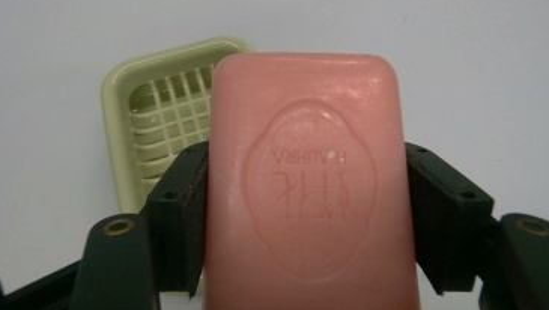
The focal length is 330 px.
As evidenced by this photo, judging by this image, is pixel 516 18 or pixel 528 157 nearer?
pixel 528 157

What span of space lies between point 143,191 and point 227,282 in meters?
0.097

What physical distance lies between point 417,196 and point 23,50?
9.81 inches

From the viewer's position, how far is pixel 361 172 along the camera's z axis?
0.263 feet

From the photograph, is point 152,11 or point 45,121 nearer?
point 45,121

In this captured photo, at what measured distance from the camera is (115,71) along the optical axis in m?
0.168

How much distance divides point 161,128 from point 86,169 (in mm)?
51

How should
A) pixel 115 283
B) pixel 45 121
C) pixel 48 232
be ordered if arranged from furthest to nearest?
pixel 45 121 > pixel 48 232 > pixel 115 283

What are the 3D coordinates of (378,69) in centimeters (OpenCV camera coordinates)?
(2.7, -2.2, 8.6)

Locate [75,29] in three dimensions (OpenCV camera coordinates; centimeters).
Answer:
(-13.5, -8.5, 21.5)

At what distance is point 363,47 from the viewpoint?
220 millimetres

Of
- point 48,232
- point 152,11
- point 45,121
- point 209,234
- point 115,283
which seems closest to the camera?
point 115,283

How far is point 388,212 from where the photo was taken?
0.079 meters

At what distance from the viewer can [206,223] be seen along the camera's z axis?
81 millimetres

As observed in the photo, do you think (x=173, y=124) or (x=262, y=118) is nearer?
(x=262, y=118)

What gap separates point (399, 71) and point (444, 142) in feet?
0.177

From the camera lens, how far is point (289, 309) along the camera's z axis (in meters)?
0.074

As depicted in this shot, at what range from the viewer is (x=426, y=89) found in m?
0.210

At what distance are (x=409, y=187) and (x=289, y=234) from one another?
3.4cm

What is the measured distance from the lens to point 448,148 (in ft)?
0.645

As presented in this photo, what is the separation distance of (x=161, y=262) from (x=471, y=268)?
68 millimetres

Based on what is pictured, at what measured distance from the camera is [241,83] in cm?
8.3

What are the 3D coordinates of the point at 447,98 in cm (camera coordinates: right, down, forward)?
(11.0, -3.6, 20.8)
